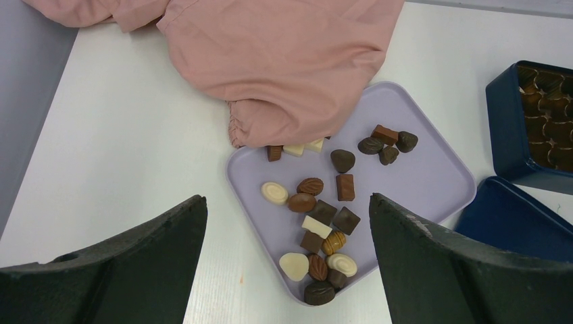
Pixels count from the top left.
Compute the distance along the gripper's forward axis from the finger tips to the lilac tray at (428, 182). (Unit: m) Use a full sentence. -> The along-axis distance from the fingertips to the lilac tray at (428, 182) works out to 0.161 m.
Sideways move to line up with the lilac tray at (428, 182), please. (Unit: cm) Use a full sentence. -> For the fingers to line up with the lilac tray at (428, 182), the hand should shift 19.9 cm to the right.
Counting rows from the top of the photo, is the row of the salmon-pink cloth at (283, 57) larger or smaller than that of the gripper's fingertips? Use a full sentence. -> The row number is smaller for the salmon-pink cloth at (283, 57).
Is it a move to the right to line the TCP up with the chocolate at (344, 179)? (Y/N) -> Y
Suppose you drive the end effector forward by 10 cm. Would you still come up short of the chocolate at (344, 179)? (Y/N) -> Y
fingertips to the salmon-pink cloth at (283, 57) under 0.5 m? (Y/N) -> Y
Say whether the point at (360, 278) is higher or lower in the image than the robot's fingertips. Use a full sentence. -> The point at (360, 278) is lower in the image.
